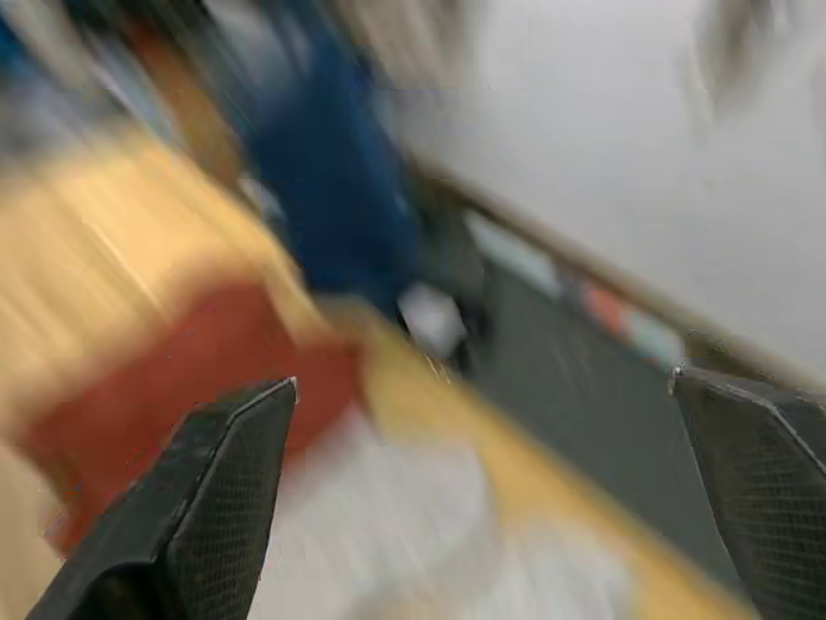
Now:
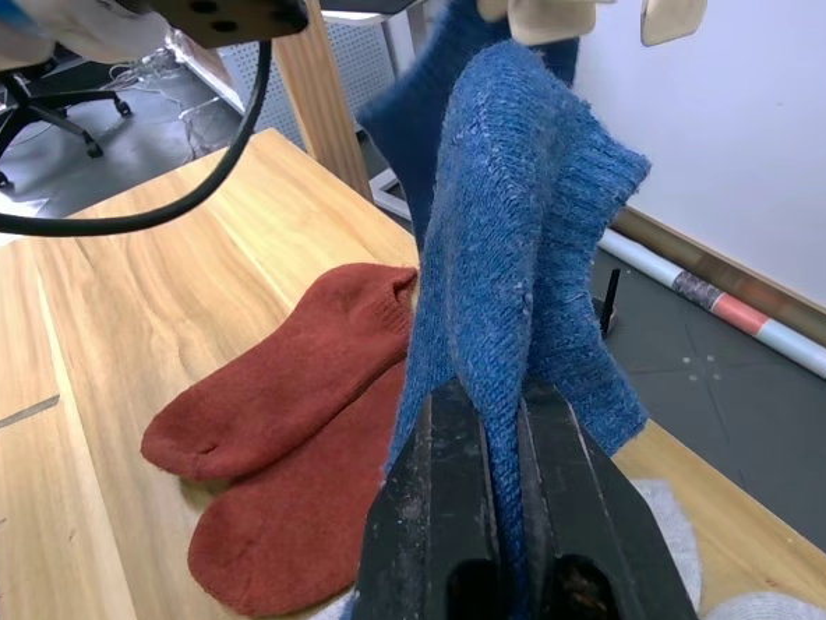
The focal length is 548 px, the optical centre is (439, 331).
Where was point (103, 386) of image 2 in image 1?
out of view
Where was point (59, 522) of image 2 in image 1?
out of view
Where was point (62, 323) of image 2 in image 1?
out of view
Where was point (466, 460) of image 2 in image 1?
on the gripper
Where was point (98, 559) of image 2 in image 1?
out of view
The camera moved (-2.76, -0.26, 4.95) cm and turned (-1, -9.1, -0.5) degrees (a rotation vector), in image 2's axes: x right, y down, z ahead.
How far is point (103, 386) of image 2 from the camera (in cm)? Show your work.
In image 1: out of view, so can't triangulate
Estimated depth ≈ 33.9 cm
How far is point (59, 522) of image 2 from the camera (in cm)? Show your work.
In image 1: out of view, so can't triangulate
Estimated depth ≈ 27.5 cm
